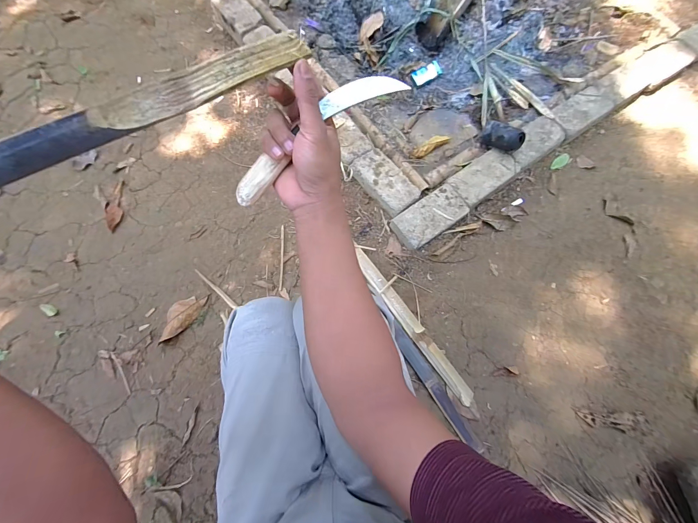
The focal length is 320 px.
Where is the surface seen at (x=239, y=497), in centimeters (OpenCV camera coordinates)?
(-13.8, 29.8, 39.8)

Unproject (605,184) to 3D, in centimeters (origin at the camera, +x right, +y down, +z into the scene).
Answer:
(82.9, -24.9, 102.1)

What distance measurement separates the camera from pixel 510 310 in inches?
34.36

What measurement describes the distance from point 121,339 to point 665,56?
6.691ft

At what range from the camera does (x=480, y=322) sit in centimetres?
85.8

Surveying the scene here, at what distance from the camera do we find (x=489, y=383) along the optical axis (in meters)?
0.806

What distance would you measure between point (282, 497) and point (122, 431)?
668mm

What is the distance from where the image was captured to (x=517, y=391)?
0.799 metres

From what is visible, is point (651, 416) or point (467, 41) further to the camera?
point (467, 41)

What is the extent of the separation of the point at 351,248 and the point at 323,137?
11.5 centimetres

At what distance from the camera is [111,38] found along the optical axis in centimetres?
123.0

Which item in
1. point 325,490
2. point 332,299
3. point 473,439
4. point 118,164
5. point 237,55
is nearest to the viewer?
point 237,55

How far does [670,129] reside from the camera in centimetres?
109.7

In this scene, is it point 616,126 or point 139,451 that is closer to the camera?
point 139,451

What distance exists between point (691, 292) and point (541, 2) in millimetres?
1252

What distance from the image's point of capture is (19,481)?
0.836 feet

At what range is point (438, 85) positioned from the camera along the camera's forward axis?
118.1 centimetres

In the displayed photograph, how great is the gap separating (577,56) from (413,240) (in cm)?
99.5

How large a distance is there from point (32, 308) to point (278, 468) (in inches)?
38.56

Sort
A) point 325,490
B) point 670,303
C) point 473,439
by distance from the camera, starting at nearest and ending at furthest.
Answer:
point 325,490, point 473,439, point 670,303

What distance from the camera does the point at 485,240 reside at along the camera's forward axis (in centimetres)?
92.9

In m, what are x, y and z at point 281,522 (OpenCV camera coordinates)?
(-0.082, 0.318, 0.384)

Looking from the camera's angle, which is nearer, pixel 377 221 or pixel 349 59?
pixel 377 221
